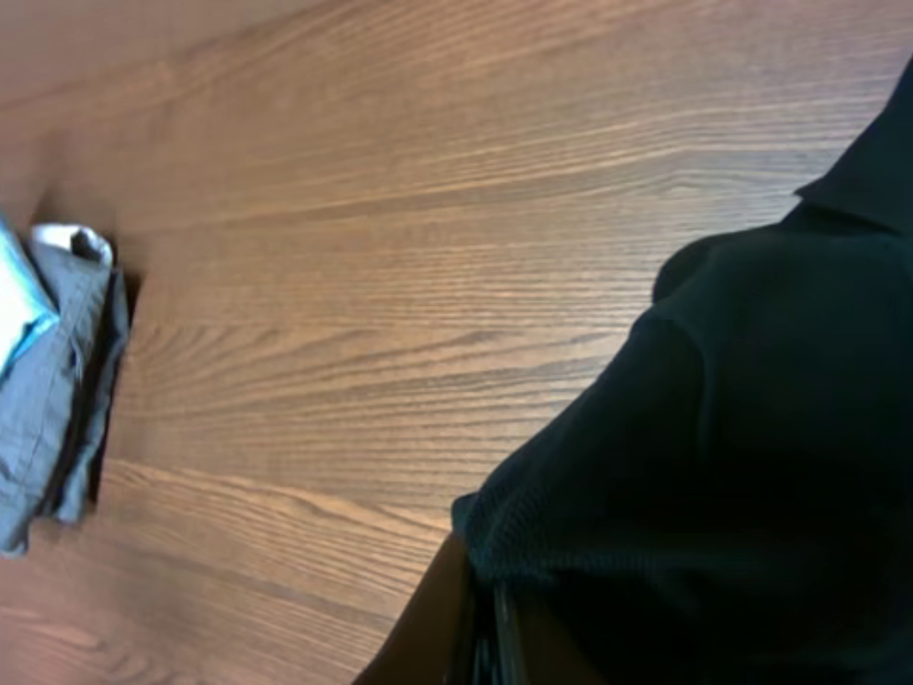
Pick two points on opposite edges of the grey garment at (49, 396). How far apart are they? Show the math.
Physical size: about 25.6 cm
Edges: (6, 555), (87, 261)
Size in the image = sqrt((87 - 6)^2 + (555 - 261)^2) = 305 px
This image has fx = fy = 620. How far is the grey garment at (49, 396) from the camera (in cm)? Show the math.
Distance = focal length * physical size / size in the image = 620 * 25.6 / 305 = 52.0 cm
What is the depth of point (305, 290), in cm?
46.7
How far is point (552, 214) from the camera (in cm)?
37.7
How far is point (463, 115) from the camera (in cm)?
41.2
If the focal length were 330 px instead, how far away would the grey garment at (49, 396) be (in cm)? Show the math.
Distance = focal length * physical size / size in the image = 330 * 25.6 / 305 = 27.7 cm
